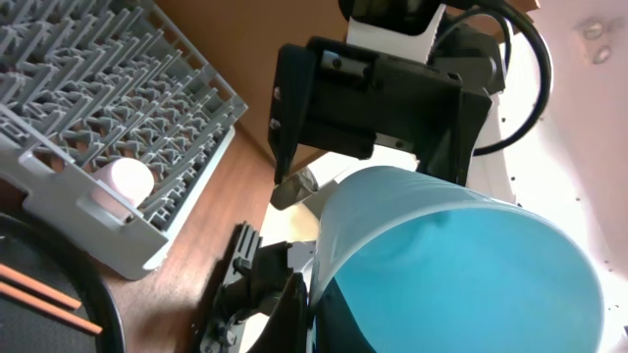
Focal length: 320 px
Taking point column 360, row 61 as the reference, how far behind it is point column 605, row 134 in depth? Report lengths in cm. Round it. Point column 605, row 134 is more remote from the camera than point column 360, row 61 by 229 centimetres.
Find which of point column 175, row 73 and point column 435, row 259 lies farther from the camera. Checking point column 175, row 73 against point column 435, row 259, the farther from the camera turns out to be point column 175, row 73.
What's the 3D distance point column 435, row 259 to point column 175, row 73? Report lengths in cm. Round it. The estimated distance from point column 175, row 73 to point column 435, row 259 is 73 centimetres.
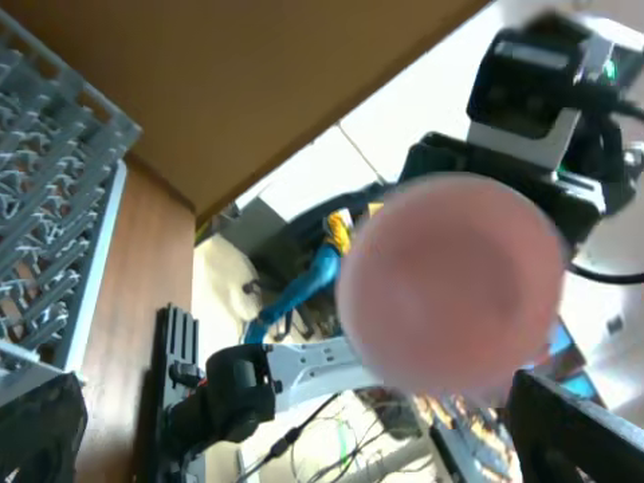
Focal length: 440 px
Taking point column 125, row 204 as the reference, how far behind it is point column 468, row 20 in depth? Report lengths in cm. Round it. Point column 468, row 20 is more remote from the camera than point column 125, row 204 by 12 centimetres.
Find which of point column 160, row 27 and point column 609, row 319 lies farther from the camera. Checking point column 160, row 27 against point column 609, row 319, the farther from the camera turns out to be point column 609, row 319.
What's the 3D distance point column 468, row 20 to point column 262, row 275? Report lengths in cm. Round it. The estimated distance from point column 262, row 275 to point column 468, row 20 is 242 centimetres.
